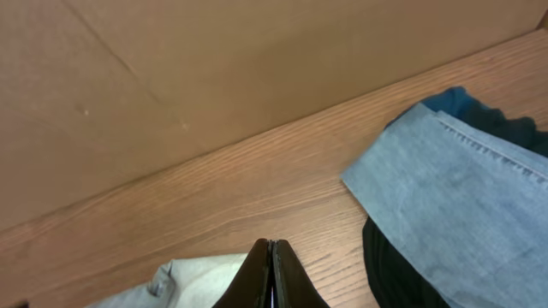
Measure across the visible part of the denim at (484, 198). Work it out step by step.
Physical size ~ 21.5 cm
Opposite edges: (413, 267), (533, 152)
Size in the image = sqrt((533 - 413)**2 + (267 - 152)**2) = 166 px
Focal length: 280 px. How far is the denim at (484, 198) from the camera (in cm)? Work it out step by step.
Distance = focal length * physical size / size in the image = 280 * 21.5 / 166 = 36.3 cm
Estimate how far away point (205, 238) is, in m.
0.50
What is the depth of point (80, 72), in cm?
35.9
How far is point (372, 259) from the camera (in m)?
0.40
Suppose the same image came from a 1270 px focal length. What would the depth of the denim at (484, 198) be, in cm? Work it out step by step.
Distance = focal length * physical size / size in the image = 1270 * 21.5 / 166 = 164.5 cm
